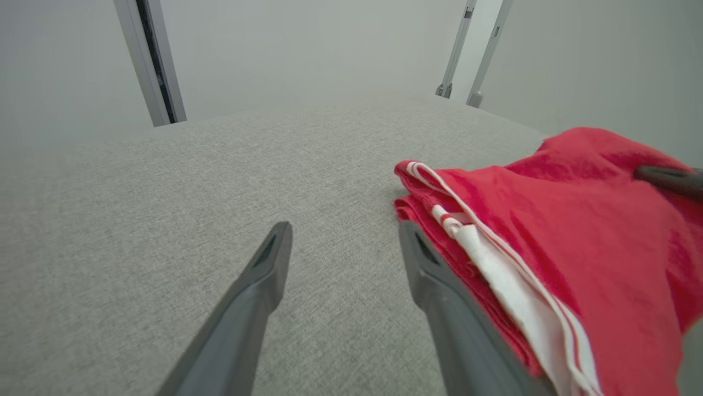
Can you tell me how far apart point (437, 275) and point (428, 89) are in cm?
111.1

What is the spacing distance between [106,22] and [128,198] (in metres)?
0.402

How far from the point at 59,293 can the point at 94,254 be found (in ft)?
0.076

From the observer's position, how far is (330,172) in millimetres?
230

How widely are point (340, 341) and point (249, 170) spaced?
0.148m

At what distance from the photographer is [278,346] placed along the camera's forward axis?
114 mm

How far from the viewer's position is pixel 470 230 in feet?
0.502

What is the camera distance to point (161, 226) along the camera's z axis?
155mm

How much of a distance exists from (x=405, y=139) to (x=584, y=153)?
6.45 inches

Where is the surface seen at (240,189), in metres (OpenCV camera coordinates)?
(-0.077, -0.001, 0.194)

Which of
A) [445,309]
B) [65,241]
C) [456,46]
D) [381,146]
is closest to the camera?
[445,309]

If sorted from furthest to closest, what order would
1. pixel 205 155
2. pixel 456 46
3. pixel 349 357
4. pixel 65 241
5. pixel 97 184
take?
pixel 456 46
pixel 205 155
pixel 97 184
pixel 65 241
pixel 349 357

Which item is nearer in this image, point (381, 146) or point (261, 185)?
point (261, 185)

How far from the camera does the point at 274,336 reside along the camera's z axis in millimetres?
116

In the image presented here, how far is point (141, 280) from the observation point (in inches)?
4.99

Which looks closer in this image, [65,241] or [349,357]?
[349,357]

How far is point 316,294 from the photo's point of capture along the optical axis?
0.135 m

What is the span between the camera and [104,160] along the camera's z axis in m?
0.209

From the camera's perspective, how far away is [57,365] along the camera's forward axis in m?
0.095

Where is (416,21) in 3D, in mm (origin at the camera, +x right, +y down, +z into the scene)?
(202, -513, 812)

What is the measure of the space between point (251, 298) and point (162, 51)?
559 millimetres

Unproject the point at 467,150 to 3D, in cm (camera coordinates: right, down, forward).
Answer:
(13.7, -4.7, 31.5)

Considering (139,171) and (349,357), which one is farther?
(139,171)
